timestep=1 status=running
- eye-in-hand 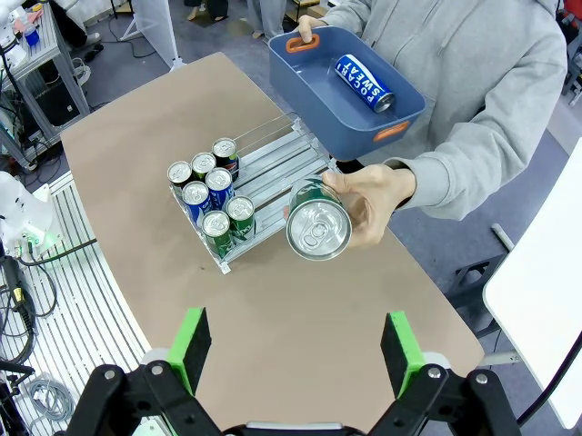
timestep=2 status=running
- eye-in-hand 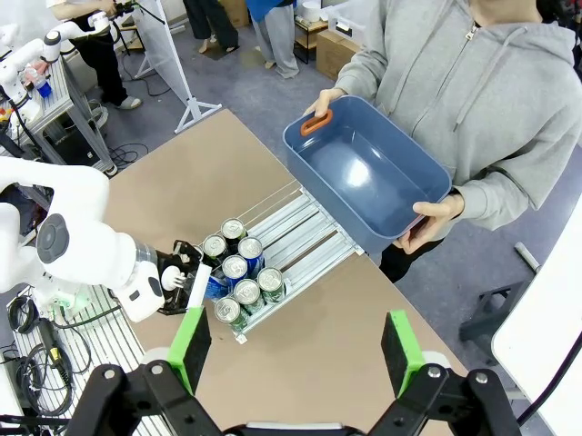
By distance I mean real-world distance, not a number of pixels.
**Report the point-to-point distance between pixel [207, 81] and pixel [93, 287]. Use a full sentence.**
A string stretched from pixel [207, 81] to pixel [93, 287] would measure 78.8 inches.

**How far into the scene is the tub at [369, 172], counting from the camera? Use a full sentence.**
The range from the camera to the tub at [369, 172] is 26.8 inches.

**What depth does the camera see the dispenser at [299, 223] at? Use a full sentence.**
Along the camera's viewing axis, the dispenser at [299, 223] is 33.4 inches out.

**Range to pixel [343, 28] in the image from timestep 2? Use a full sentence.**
The z-distance from the camera to pixel [343, 28] in the image from timestep 2 is 75.9 inches.

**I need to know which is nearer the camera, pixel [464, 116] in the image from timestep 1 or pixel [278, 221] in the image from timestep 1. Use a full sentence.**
For pixel [464, 116] in the image from timestep 1 versus pixel [278, 221] in the image from timestep 1, closer to the camera is pixel [464, 116] in the image from timestep 1.

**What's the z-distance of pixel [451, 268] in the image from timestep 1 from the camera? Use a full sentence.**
Seen from the camera, pixel [451, 268] in the image from timestep 1 lies at a depth of 67.2 inches.

